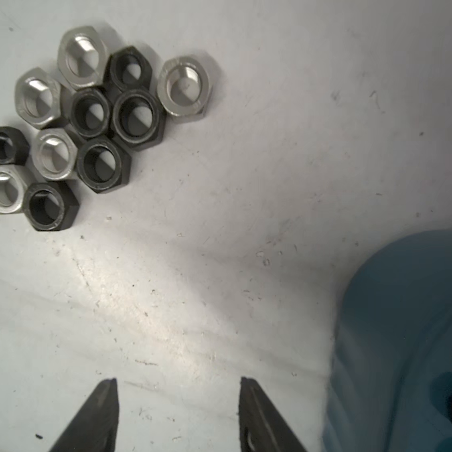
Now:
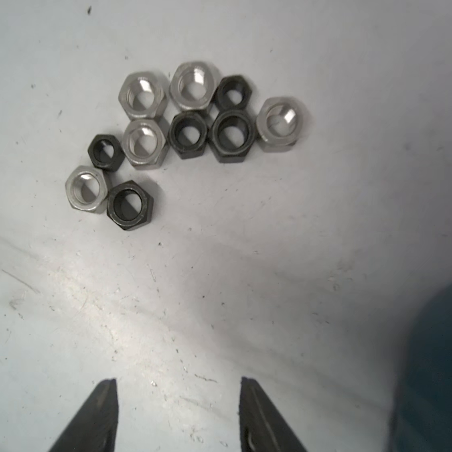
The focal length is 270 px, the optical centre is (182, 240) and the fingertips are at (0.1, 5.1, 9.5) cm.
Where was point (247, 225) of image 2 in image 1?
[168, 207]
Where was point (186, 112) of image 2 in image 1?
[84, 89]
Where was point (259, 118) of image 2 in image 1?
[160, 88]
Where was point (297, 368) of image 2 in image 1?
[233, 345]
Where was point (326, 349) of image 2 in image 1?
[260, 324]
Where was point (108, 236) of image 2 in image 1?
[30, 235]
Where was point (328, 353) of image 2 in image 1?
[262, 328]
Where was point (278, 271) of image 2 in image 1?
[205, 252]
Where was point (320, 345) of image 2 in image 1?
[254, 321]
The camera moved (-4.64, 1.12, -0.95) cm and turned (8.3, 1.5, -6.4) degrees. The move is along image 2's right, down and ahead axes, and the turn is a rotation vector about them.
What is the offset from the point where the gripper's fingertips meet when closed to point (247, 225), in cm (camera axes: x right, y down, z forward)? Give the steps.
In image 1: (168, 207)
Lens distortion: small
Without the rotation = (168, 207) rotated by (-8.3, -1.5, 6.4) degrees = (163, 244)
Parallax in x = 163 - 247 = -84 px
Pixels from centre = 163 - 182 = -19 px
Depth = (focal length * move right - pixels from centre * move ahead) / parallax = (270 * (-4.64) - (-19) * (-0.95)) / (-84) = (-1252.8 - 18.05) / (-84) = -1270.85 / (-84) = 15.1 cm
Right of the camera = (x - centre x) * depth / focal length = (247 - 182) * 15.1 / 270 = 3.6 cm
Down from the camera = (y - centre y) * depth / focal length = (225 - 240) * 15.1 / 270 = -0.8 cm
From the fingertips = (right, down, depth) - fingertips = (3.6, -0.8, 15.1) - (0.1, 5.1, 9.5) = (3.5, -5.9, 5.6) cm
Between the fingers? no
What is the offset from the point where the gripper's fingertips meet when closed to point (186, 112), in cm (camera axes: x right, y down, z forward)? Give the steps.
In image 1: (84, 89)
Lens distortion: small
Without the rotation = (84, 89) rotated by (-8.3, -1.5, 6.4) degrees = (97, 126)
Parallax in x = 97 - 186 = -89 px
Pixels from centre = 97 - 182 = -85 px
Depth = (focal length * move right - pixels from centre * move ahead) / parallax = (270 * (-4.64) - (-85) * (-0.95)) / (-89) = (-1252.8 - 80.75) / (-89) = -1333.55 / (-89) = 15.0 cm
Right of the camera ≈ 0.2 cm
Down from the camera ≈ -6.6 cm
From the fingertips = (right, down, depth) - fingertips = (0.2, -6.6, 15.0) - (0.1, 5.1, 9.5) = (0.1, -11.7, 5.5) cm
Between the fingers? no
